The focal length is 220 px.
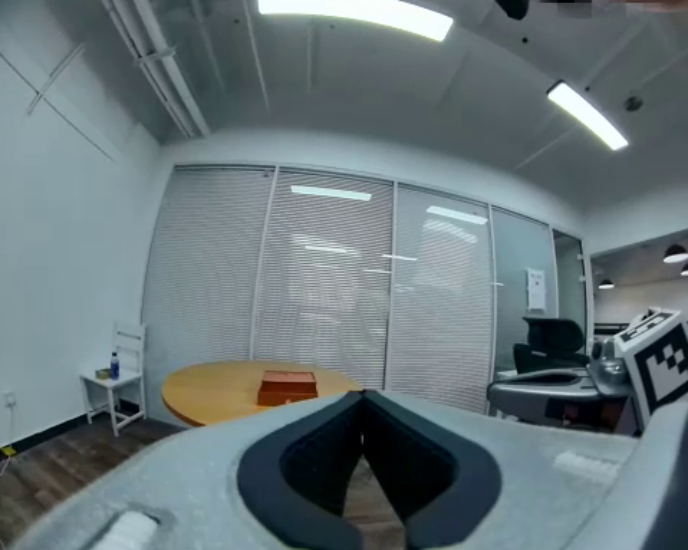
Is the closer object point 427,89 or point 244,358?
point 244,358

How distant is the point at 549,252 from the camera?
6.751ft

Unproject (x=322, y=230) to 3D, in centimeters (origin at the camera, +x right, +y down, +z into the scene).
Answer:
(-18.7, -38.2, 184.5)

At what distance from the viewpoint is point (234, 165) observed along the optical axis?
1.862 metres

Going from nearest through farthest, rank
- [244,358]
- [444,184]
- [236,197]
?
[244,358]
[236,197]
[444,184]

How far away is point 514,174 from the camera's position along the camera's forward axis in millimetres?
2176

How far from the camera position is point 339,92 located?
6.868 feet

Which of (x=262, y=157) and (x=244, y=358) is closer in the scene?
(x=244, y=358)

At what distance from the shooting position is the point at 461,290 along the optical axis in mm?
1867

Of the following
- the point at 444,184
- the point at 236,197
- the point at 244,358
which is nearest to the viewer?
the point at 244,358

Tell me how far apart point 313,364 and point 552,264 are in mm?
3024

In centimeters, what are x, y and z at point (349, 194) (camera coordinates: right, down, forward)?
(4.4, -73.5, 192.0)

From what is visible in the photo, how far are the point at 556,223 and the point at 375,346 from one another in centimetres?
302.7

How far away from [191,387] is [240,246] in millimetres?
1213

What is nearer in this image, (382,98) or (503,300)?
(503,300)

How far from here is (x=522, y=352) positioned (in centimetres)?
91.4

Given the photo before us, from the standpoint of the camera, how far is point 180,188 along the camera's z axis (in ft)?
5.900

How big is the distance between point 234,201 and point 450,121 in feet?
8.505

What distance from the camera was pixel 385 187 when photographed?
1.965m

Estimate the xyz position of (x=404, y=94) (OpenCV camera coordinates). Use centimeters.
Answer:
(65.2, -214.9, 207.9)

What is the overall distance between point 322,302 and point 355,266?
0.407m

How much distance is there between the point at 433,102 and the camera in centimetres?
210.4

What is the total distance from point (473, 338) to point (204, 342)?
2.410 m
